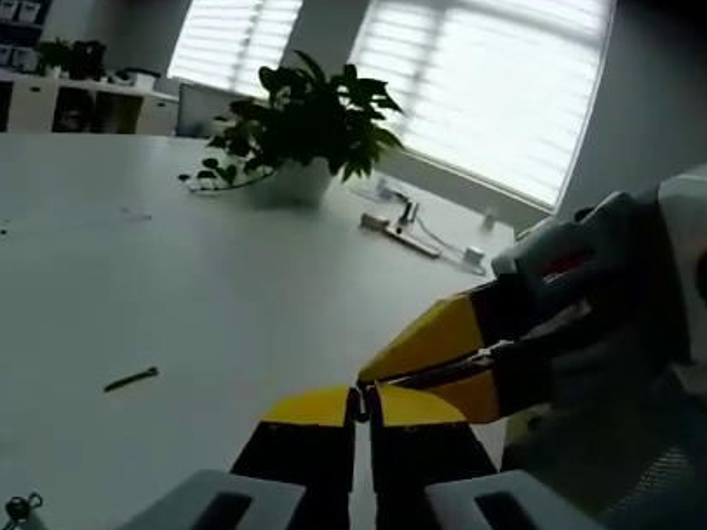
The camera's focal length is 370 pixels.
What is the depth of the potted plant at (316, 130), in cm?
86.6
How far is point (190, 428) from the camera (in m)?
0.220
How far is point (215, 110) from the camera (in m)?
1.617
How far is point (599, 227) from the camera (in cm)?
12.4
